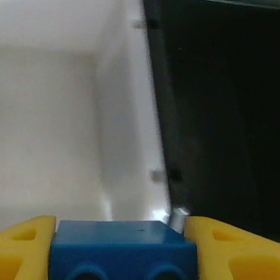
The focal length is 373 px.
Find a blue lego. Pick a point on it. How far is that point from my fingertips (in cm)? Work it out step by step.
Where the fingertips would meet: at (122, 237), depth ≈ 9.4 cm
Blue lego: at (124, 268), depth ≈ 7.1 cm
Ahead = object depth - fingertip depth = 7.1 - 9.4 = -2.3 cm
Right of the fingertips ≈ 0.0 cm
Down from the fingertips ≈ -0.2 cm
Distance = √(ahead² + right² + down²) = √((-2.3)² + 0.0² + (-0.2)²) = 2.3 cm
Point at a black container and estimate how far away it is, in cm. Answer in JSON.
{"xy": [238, 117], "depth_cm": 30.5}
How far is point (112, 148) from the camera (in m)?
0.237
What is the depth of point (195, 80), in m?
0.307
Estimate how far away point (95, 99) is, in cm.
27.5
